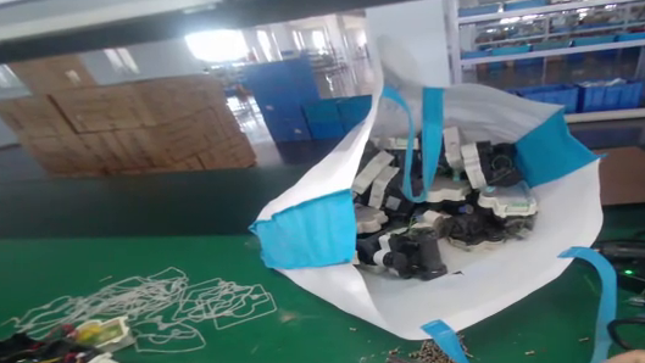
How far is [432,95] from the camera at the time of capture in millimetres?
444

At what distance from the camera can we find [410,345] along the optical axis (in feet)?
1.27

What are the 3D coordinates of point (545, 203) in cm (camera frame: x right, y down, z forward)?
(31.6, 3.7, 50.8)

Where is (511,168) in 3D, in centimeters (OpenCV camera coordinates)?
(26.3, -2.7, 51.9)

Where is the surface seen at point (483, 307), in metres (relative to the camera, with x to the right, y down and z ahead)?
(0.159, 0.167, 0.344)

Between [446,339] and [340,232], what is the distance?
168 millimetres

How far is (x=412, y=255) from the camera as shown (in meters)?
0.51

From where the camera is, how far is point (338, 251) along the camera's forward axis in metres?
0.37

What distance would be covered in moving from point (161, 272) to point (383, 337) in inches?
18.42

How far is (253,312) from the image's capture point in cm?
53.3

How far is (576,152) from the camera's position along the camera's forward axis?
16.52 inches

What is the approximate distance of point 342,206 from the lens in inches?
14.56

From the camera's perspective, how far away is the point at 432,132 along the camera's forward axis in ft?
1.47

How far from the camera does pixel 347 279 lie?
34.9 cm
